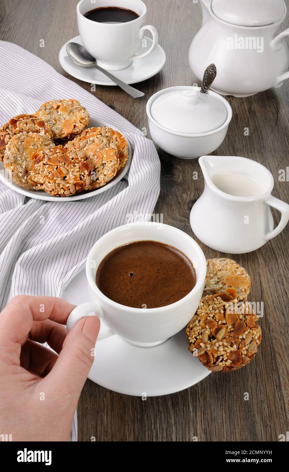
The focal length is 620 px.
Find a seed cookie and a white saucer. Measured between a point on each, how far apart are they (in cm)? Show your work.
Seed cookie: pixel (223, 332), depth ≈ 52.1 cm
White saucer: pixel (139, 360), depth ≈ 52.9 cm
Gap in the image plane ≈ 7.6 cm
Depth gap = 52.9 - 52.1 = 0.8 cm
Straight-line distance = sqrt(gap in the image plane^2 + depth gap^2) = sqrt(7.6^2 + 0.8^2) = 7.6 cm
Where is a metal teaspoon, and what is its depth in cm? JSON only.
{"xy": [92, 61], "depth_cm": 85.8}
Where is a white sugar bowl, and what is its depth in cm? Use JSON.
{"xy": [188, 121], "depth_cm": 68.2}
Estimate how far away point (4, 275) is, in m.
0.61
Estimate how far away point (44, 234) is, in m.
0.66
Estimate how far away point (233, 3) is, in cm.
73.8
